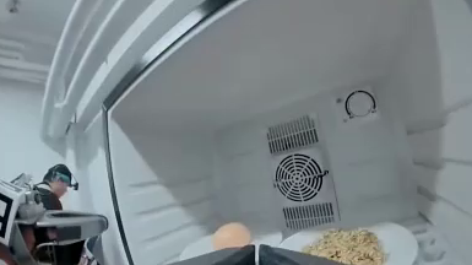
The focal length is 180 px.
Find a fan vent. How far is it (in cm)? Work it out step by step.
Position in the image: (299, 174)
Opposite edges: (281, 160), (315, 194)
Apparent size = √((315 - 281)² + (194 - 160)²) = 48 px
Physical size ≈ 8.2 cm
Distance from the camera = focal length · physical size / apparent size = 180 · 8.2 / 48 = 30.7 cm
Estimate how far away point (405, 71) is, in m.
0.16
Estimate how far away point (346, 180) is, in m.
0.28
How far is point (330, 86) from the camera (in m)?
0.27
